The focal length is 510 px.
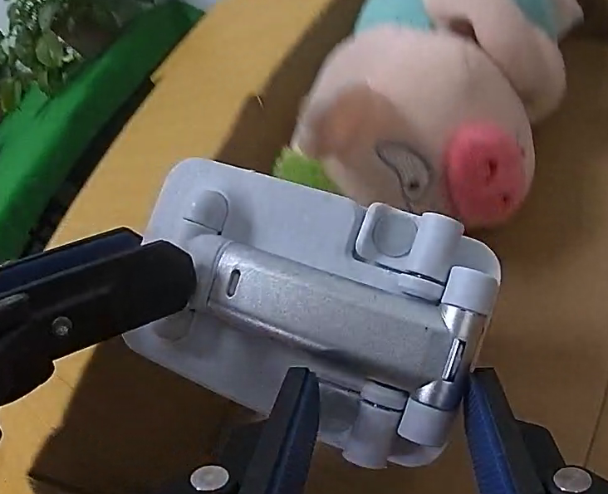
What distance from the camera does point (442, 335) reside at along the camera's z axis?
11.1 cm

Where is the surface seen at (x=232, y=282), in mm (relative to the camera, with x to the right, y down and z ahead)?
(-18, 9, 129)

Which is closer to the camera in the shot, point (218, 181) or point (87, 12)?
point (218, 181)

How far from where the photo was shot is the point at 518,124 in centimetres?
17.5

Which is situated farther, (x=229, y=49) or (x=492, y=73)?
(x=229, y=49)

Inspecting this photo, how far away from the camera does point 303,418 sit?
0.10 m

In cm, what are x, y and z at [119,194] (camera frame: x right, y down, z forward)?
(-19.4, -5.3, 50.9)

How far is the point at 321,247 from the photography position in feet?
0.42

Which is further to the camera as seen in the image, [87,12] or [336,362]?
[87,12]

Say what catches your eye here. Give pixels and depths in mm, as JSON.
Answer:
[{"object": "pale grey folding phone stand", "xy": [322, 303], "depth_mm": 120}, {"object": "pink-and-teal plush pig", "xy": [455, 87], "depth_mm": 166}]

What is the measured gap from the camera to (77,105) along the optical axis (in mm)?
957

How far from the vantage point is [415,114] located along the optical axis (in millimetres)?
167

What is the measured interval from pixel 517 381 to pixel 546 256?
5.6cm

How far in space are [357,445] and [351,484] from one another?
90mm

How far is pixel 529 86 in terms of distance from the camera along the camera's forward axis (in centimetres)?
18.7

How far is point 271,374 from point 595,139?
0.615ft

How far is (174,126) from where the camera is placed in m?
0.53

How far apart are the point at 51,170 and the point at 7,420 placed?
2.148 ft
